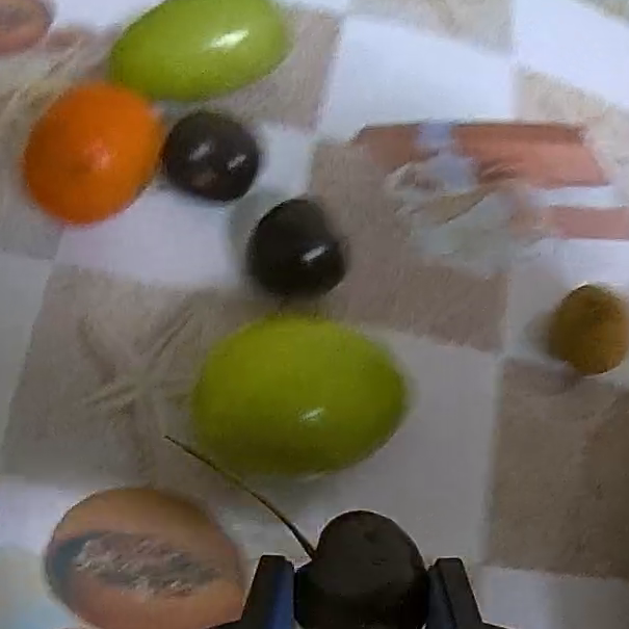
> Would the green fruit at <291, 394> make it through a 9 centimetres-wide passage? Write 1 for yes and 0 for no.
1
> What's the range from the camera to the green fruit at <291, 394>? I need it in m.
It's 0.136 metres away.
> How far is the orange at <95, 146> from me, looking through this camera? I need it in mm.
I'd say 138 millimetres.
